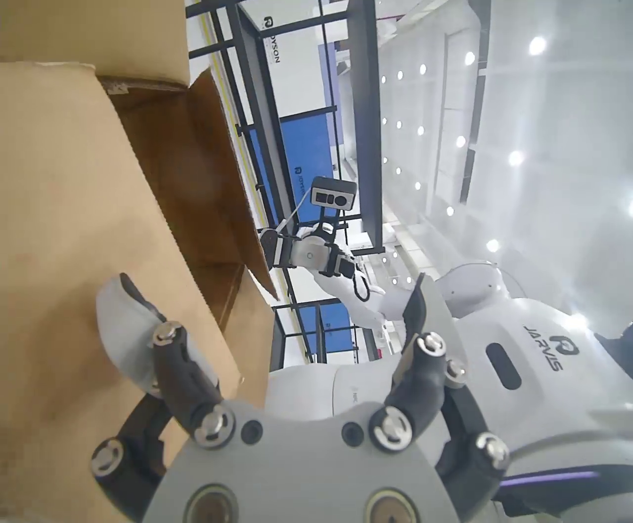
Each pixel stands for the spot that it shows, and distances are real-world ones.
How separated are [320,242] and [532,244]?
5643 millimetres

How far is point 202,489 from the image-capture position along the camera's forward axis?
4.7cm

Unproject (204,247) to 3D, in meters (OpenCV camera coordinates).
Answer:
(-0.134, -0.025, 0.324)

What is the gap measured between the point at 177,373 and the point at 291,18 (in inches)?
123.85

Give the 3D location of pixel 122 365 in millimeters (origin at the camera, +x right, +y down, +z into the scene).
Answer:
(-60, 33, 76)

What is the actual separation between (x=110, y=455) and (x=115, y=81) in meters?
0.199

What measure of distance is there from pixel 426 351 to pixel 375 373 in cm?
40.6

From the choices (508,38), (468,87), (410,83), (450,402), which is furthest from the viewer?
(410,83)

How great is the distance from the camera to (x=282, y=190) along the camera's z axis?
37.79 inches

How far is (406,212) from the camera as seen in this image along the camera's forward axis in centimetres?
626.9

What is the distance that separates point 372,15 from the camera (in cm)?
53.9

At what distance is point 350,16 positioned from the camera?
666mm

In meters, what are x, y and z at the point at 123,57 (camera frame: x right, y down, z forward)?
(-0.114, -0.132, 0.138)

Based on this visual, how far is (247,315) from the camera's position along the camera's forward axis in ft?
1.095

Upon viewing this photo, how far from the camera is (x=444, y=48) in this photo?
14.242 feet

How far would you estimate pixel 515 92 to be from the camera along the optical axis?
3.628m

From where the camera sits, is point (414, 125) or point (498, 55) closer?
point (498, 55)

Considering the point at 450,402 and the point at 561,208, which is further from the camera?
the point at 561,208

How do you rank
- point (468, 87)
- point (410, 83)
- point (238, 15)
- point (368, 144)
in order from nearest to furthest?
point (238, 15) < point (368, 144) < point (468, 87) < point (410, 83)

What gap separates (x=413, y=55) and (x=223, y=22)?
191.36 inches

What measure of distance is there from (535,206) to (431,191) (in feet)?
6.889

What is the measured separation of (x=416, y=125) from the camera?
549.7cm

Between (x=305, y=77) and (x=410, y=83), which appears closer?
(x=305, y=77)
